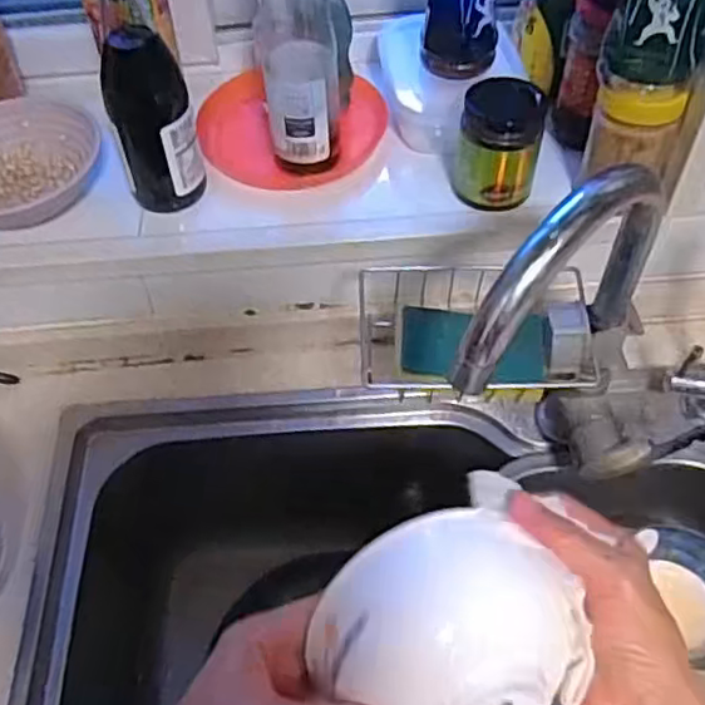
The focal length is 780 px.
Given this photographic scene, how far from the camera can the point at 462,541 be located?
0.376 metres

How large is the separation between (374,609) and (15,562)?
38.7 cm

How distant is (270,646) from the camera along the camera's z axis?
37.8cm

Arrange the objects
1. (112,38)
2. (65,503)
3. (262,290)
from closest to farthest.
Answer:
(112,38) → (65,503) → (262,290)

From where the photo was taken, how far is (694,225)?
674 mm

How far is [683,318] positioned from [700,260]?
0.062m

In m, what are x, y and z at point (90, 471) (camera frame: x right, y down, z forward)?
(-0.226, 0.102, 0.667)

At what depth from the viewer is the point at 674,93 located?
594 mm

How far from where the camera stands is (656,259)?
0.699 meters

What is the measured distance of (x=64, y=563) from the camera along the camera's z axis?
625 millimetres

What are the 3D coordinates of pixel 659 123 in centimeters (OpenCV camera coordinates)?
(23.8, -17.8, 60.7)

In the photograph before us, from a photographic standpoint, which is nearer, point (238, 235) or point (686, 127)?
point (686, 127)

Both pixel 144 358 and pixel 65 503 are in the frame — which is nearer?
pixel 65 503

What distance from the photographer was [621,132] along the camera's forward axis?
61.5 centimetres

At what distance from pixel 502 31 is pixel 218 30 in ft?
0.953

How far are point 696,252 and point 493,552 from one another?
0.442 m

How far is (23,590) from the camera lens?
60.8 cm

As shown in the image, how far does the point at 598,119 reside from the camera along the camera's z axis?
0.625 metres

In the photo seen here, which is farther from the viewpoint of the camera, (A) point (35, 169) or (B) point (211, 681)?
(A) point (35, 169)

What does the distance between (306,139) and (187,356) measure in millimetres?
237

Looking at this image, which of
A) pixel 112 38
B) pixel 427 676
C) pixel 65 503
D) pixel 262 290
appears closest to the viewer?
pixel 427 676

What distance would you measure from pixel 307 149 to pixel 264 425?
251 mm

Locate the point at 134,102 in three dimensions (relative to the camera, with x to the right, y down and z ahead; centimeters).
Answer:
(-17.3, -19.9, 60.0)
